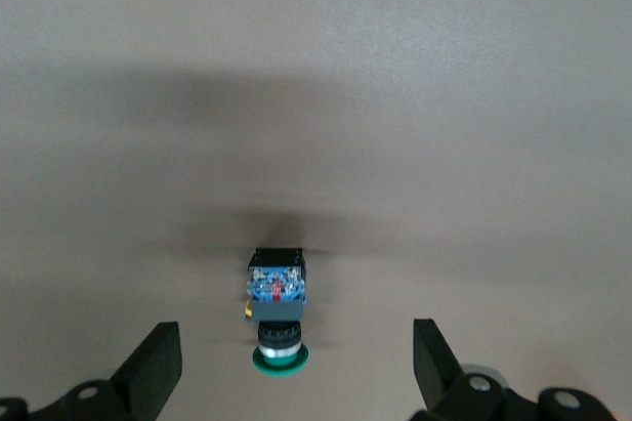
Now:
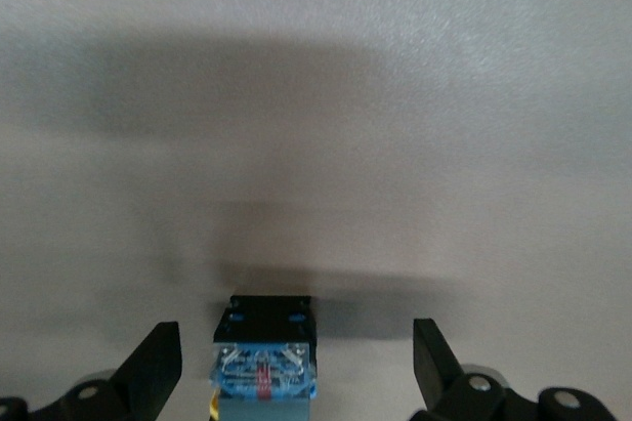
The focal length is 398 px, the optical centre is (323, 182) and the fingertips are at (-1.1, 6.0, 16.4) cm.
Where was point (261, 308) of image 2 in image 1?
[274, 253]
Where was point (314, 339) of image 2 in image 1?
[304, 267]
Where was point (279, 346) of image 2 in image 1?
[284, 269]
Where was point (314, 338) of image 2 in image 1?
[304, 267]
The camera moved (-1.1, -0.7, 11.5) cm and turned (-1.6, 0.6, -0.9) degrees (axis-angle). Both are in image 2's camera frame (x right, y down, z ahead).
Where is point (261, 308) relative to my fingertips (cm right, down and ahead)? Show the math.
In image 1: (274, 253)
Lens distortion: small
Without the rotation = (274, 253) rotated by (1.6, -0.6, 0.9) degrees = (269, 241)
Disparity in y = 241 - 308 = -67 px
Pixels from centre = 241 - 182 = 59 px
Depth = (focal length × move down - pixels from centre × move ahead) / disparity = (398 × (-0.7) - 59 × 11.5) / (-67) = (-278.6 - 678.5) / (-67) = -957.1 / (-67) = 14.3 cm
Right of the camera = (x - centre x) × depth / focal length = (261 - 323) × 14.3 / 398 = -2.2 cm
Down from the camera = (y - centre y) × depth / focal length = (308 - 182) × 14.3 / 398 = 4.5 cm
From the fingertips = (right, down, depth) - fingertips = (-2.2, 4.5, 14.3) - (-1.1, 6.0, 16.4) = (-1.1, -1.5, -2.1) cm
Between the fingers? maybe
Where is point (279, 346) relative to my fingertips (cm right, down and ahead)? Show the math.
In image 1: (284, 269)
Lens distortion: small
Without the rotation = (284, 269) rotated by (1.6, -0.6, 0.9) degrees = (279, 257)
Disparity in y = 257 - 346 = -89 px
Pixels from centre = 257 - 182 = 75 px
Depth = (focal length × move down - pixels from centre × move ahead) / disparity = (398 × (-0.7) - 75 × 11.5) / (-89) = (-278.6 - 862.5) / (-89) = -1141.1 / (-89) = 12.8 cm
Right of the camera = (x - centre x) × depth / focal length = (279 - 323) × 12.8 / 398 = -1.4 cm
Down from the camera = (y - centre y) × depth / focal length = (346 - 182) × 12.8 / 398 = 5.3 cm
From the fingertips = (right, down, depth) - fingertips = (-1.4, 5.3, 12.8) - (-1.1, 6.0, 16.4) = (-0.3, -0.7, -3.6) cm
Between the fingers? maybe
